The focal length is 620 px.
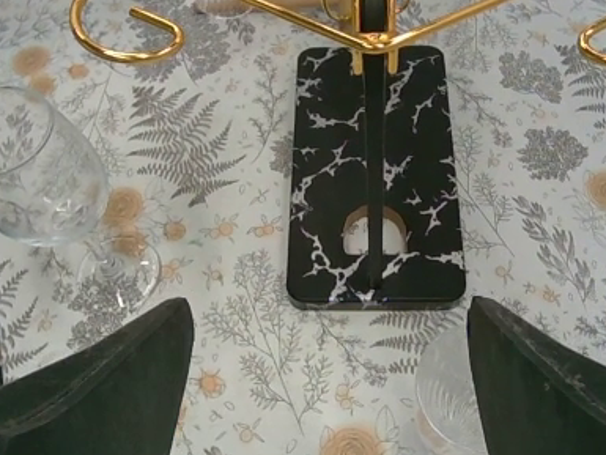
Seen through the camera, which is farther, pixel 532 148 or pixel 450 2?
pixel 450 2

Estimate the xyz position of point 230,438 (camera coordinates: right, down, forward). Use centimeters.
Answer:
(-5.2, 15.3, 44.9)

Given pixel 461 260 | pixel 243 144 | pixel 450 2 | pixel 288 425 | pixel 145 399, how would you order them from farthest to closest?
pixel 450 2, pixel 243 144, pixel 461 260, pixel 288 425, pixel 145 399

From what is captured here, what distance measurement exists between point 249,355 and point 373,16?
287 mm

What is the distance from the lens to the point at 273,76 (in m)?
0.611

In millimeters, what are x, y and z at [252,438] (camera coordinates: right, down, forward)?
(-36, 153, 448)

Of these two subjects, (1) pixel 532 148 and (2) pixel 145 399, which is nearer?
(2) pixel 145 399

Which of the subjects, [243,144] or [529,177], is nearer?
[529,177]

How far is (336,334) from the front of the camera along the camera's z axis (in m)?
0.480

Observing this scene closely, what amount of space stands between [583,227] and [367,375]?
222 mm

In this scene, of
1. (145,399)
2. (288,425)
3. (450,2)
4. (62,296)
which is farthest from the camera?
(450,2)

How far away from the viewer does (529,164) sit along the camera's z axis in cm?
54.1

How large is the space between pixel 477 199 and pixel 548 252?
7.4cm

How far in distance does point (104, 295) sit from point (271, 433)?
0.179 m

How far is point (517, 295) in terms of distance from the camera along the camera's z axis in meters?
0.483

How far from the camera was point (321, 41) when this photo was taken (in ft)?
2.065

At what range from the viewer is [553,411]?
0.092m

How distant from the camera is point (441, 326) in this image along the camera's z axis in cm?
47.6

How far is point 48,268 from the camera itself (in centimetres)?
52.8

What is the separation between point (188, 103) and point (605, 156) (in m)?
0.390

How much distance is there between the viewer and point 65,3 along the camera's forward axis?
684 mm

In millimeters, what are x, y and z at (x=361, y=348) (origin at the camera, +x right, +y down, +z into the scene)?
(45, 93, 473)

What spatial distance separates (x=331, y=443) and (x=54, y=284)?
0.263 meters
